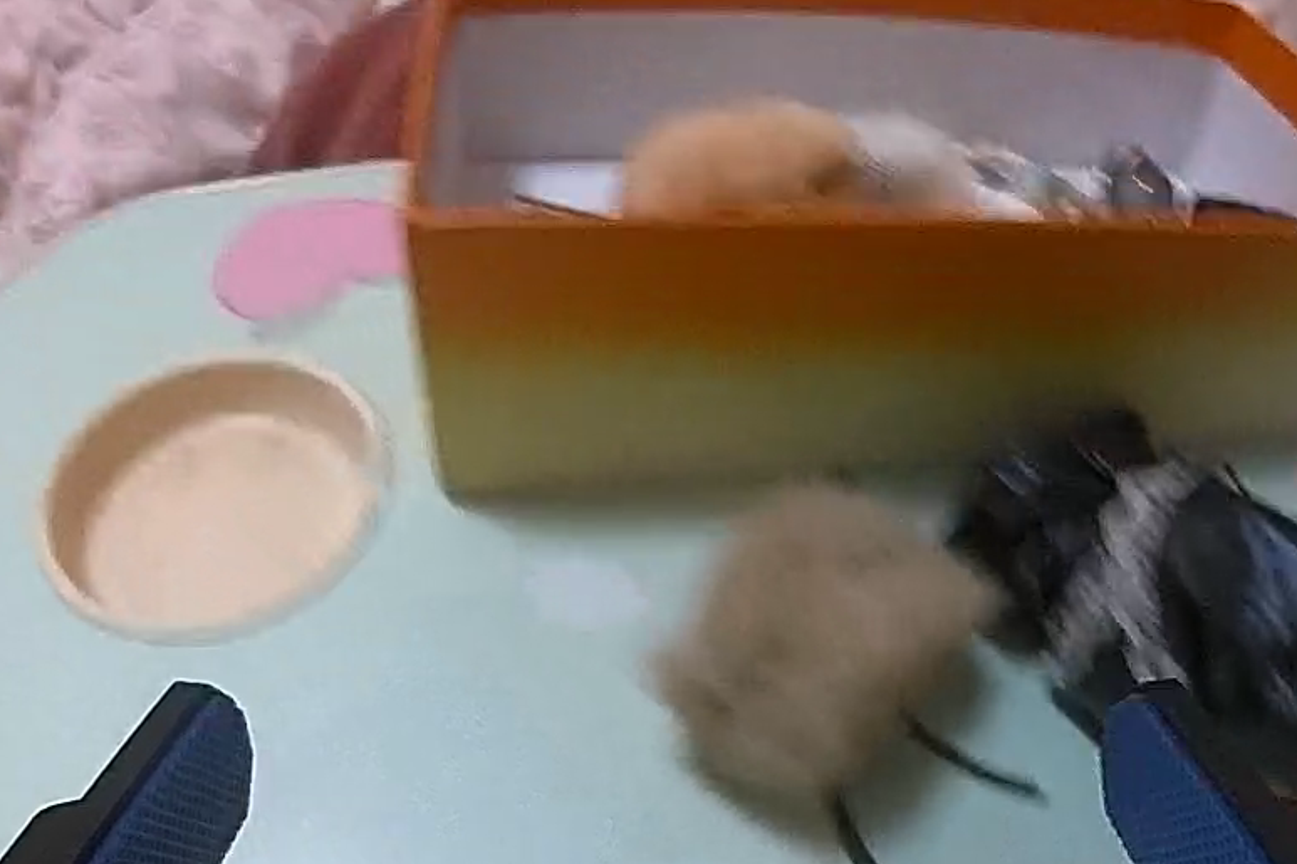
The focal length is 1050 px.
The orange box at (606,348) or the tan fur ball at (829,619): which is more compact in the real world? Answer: tan fur ball
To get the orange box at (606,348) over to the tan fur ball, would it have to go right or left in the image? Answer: right
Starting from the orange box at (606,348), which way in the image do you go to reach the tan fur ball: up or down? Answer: down
